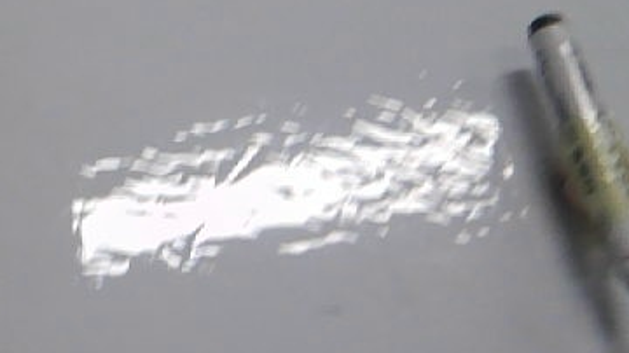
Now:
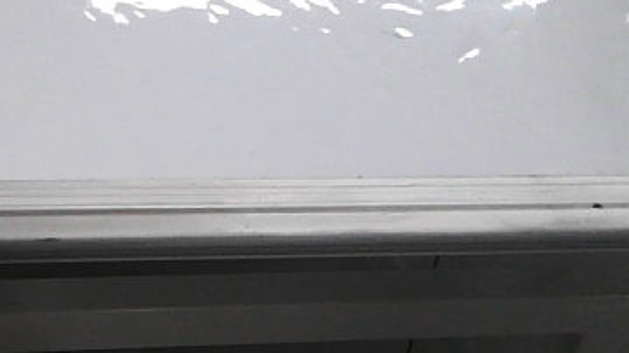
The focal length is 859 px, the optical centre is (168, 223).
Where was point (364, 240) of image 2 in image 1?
out of view
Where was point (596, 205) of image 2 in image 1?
out of view
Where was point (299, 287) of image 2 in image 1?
out of view
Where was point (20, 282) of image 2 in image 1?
out of view
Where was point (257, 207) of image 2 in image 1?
out of view
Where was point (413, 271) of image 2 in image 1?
out of view
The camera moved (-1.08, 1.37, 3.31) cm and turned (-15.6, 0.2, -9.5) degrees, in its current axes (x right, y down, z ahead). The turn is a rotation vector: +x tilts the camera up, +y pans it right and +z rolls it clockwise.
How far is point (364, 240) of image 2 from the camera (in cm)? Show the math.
In image 1: out of view, so can't triangulate
Depth by eye ≈ 24.4 cm
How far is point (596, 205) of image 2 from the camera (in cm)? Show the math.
In image 1: out of view, so can't triangulate
Depth by eye ≈ 25.8 cm
